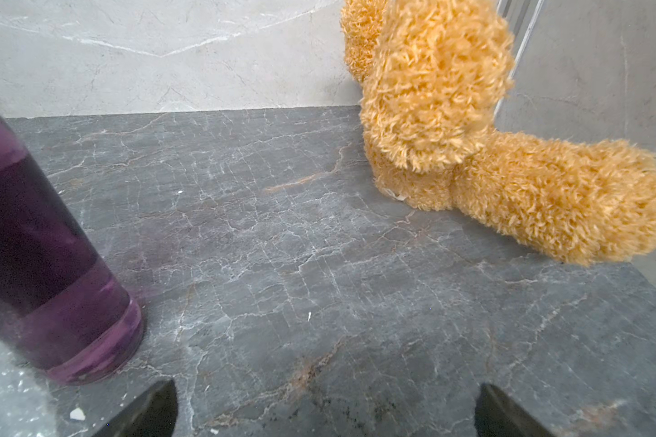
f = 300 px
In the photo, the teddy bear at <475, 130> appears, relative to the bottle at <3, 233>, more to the right.
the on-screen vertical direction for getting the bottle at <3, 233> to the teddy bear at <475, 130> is up
